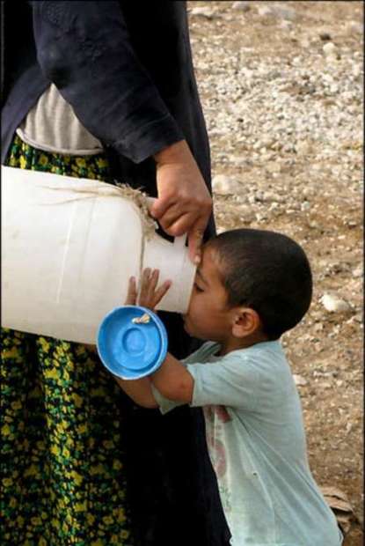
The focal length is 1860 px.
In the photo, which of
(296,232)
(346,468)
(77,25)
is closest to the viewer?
(77,25)

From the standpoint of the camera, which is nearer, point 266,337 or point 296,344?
point 266,337

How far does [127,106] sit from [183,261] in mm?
318

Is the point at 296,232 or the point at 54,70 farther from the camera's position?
the point at 296,232

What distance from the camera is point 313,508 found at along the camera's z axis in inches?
139

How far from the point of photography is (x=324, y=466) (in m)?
5.39

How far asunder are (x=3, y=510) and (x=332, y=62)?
7.24 metres

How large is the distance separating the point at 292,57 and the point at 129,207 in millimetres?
7553

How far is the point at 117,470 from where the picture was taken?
12.0 feet

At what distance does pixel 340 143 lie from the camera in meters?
8.95

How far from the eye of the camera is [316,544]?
3519 mm

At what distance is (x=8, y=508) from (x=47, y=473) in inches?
4.2

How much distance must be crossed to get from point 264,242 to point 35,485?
0.79 meters

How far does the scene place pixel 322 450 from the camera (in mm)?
5495

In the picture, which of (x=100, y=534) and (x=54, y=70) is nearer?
(x=54, y=70)

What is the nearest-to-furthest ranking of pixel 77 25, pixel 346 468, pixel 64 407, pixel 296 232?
pixel 77 25, pixel 64 407, pixel 346 468, pixel 296 232

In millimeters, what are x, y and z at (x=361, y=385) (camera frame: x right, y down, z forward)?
(588, 368, 6095)

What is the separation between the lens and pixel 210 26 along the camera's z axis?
1091 centimetres

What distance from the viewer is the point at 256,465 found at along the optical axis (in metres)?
3.37

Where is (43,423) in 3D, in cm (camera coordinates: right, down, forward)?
(-27, 29, 360)

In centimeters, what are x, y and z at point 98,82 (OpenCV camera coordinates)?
(-13, -30, 296)

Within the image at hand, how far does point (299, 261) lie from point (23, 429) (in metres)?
0.68

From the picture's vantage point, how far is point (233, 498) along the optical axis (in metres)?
3.42
